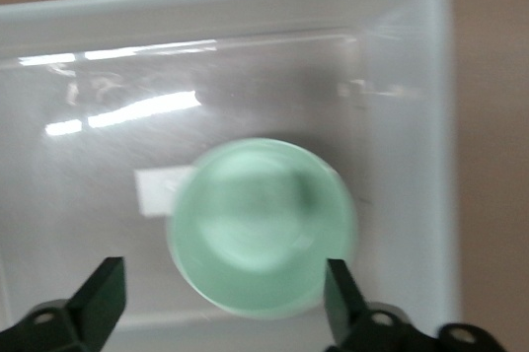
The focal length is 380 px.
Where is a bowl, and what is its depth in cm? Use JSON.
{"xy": [263, 226], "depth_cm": 29.9}
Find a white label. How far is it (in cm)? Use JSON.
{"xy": [153, 192], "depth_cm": 29.4}
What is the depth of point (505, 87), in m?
0.289
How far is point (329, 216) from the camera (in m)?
0.298
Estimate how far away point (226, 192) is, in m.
0.295
